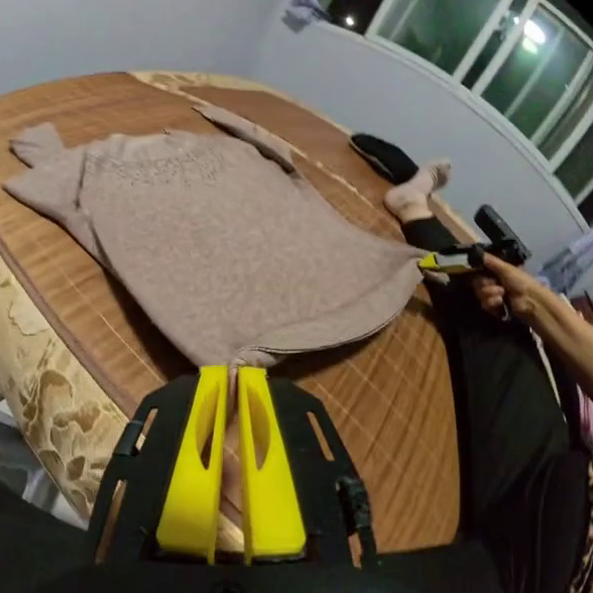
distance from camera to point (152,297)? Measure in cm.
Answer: 33.5
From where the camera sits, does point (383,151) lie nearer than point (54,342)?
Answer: nope
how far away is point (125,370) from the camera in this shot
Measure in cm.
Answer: 27.8
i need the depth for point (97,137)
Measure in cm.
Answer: 58.9
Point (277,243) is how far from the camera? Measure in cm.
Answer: 50.8
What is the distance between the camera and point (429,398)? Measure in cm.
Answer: 52.8
